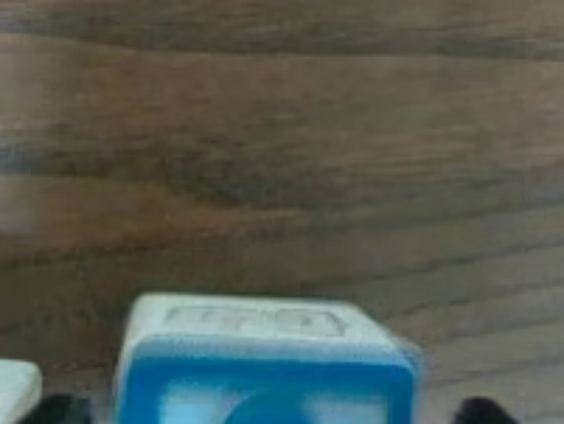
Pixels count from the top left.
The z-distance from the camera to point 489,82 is 12 centimeters.
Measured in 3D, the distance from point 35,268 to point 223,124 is 3 centimeters.
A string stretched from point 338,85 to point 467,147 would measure 2 centimeters.
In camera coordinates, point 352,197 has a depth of 12 centimeters.
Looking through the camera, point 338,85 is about 12 centimeters away.
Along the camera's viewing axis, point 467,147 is 12 centimeters out.
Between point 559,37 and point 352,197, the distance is 4 centimeters.
